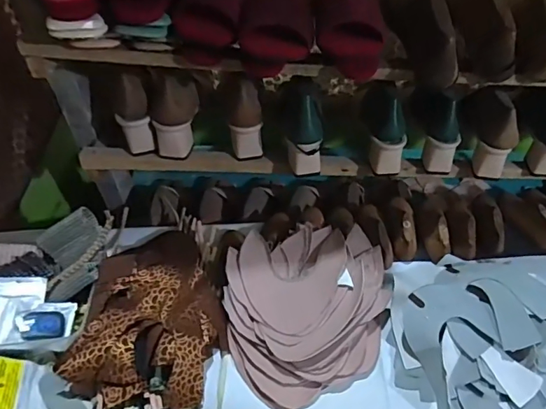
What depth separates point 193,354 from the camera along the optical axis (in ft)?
2.068

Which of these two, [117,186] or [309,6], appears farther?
[117,186]

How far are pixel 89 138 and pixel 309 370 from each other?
55.2cm

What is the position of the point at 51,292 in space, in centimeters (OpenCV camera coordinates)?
(-30.9, 12.7, 71.4)

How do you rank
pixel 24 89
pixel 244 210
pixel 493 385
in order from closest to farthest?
pixel 493 385
pixel 244 210
pixel 24 89

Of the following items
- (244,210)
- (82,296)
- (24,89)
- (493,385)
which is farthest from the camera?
(24,89)

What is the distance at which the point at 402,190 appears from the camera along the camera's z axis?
917 mm

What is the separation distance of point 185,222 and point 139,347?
0.267m

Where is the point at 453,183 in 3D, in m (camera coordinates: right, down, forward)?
(0.436, -0.051, 1.078)

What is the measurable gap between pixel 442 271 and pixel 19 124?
859mm

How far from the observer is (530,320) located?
612mm

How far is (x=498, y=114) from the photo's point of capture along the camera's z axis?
703 millimetres

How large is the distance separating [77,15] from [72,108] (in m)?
0.274

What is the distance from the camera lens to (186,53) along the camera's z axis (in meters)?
0.637

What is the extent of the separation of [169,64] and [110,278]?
0.306 metres

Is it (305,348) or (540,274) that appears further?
(540,274)

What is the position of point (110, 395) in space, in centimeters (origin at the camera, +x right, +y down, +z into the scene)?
(-19.8, 24.0, 61.2)

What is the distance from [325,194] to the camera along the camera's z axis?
1030mm

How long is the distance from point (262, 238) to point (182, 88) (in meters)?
0.263

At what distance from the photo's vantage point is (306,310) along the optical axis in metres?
0.658

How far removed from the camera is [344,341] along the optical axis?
63.2cm

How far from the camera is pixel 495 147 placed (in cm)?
71.4

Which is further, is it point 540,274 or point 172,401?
point 540,274
